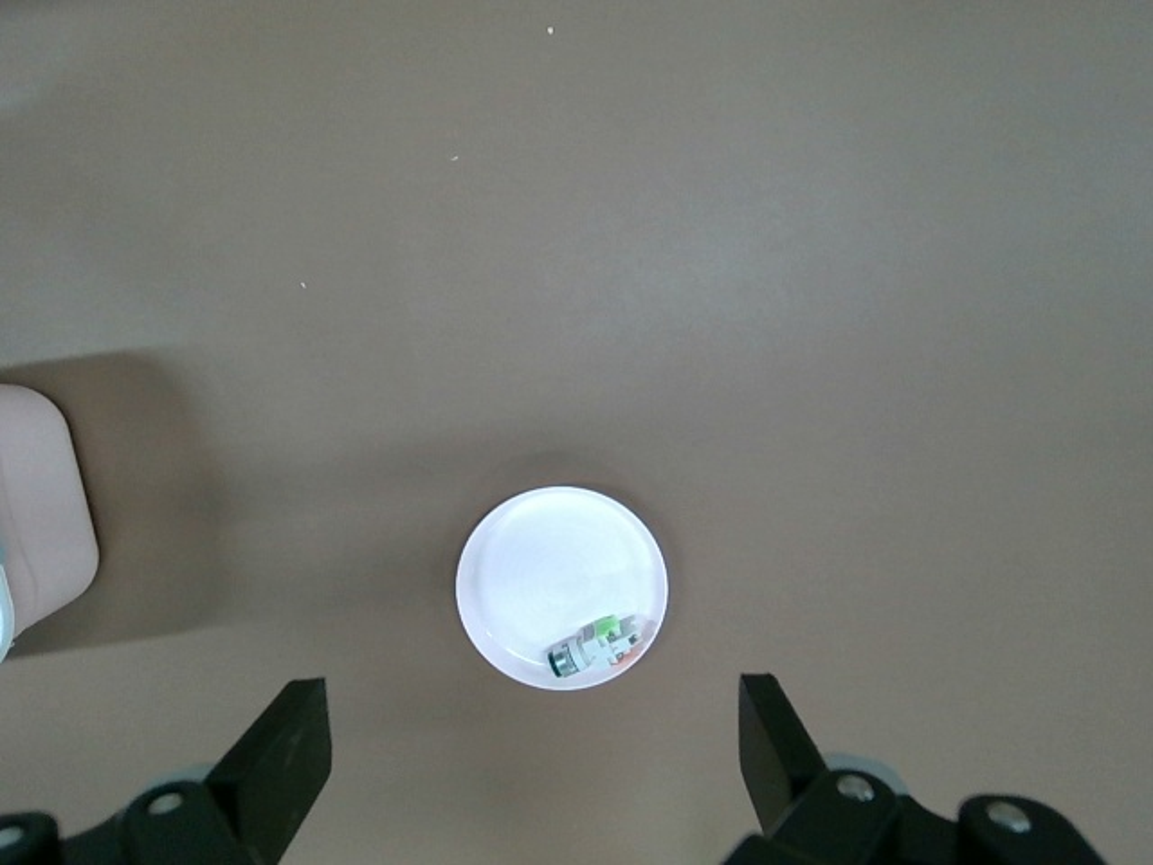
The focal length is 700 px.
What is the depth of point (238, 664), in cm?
63.6
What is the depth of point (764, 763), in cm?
12.8
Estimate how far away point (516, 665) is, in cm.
62.0
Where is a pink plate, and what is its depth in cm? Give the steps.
Position in the image: (561, 581)
Edge pixels: (454, 589), (667, 589)
Apparent span = 667 - 454 = 213 px
Physical span ~ 18.6 cm
Depth = focal length * physical span / apparent span = 700 * 18.6 / 213 = 61.1 cm
